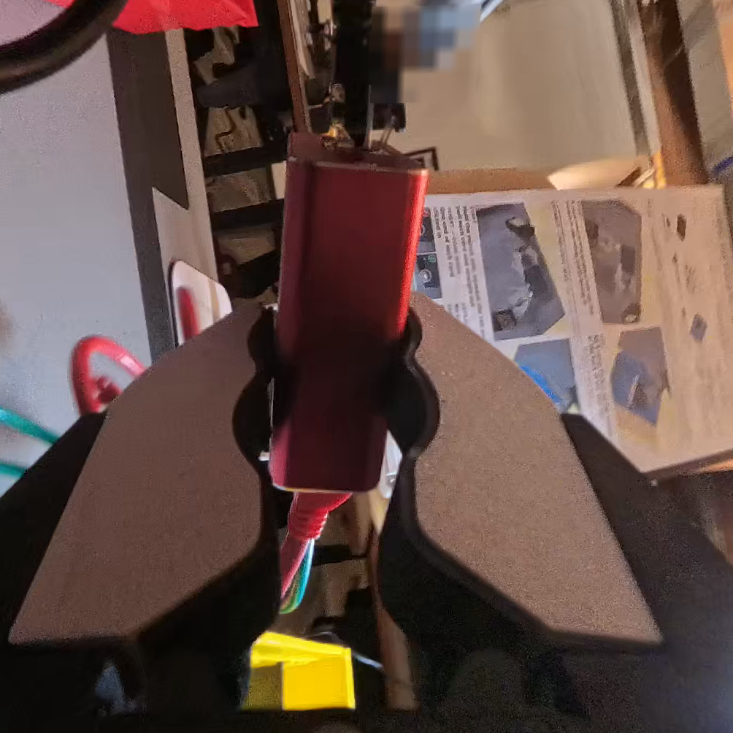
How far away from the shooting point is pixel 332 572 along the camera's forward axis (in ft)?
11.839

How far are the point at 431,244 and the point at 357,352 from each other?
437mm

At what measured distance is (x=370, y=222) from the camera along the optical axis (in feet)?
0.312

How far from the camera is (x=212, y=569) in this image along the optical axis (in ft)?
0.227

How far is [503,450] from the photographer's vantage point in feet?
0.291

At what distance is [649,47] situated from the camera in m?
3.850

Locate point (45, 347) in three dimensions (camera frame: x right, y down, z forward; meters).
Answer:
(-0.169, -0.010, 0.297)

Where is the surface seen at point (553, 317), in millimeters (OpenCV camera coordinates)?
(172, -47, 564)

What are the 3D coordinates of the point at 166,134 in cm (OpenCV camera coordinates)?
(-18.7, -21.5, 52.7)

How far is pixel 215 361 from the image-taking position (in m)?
0.105

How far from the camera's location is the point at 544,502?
3.17 inches

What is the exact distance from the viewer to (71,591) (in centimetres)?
6.6

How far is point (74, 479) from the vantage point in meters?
0.080
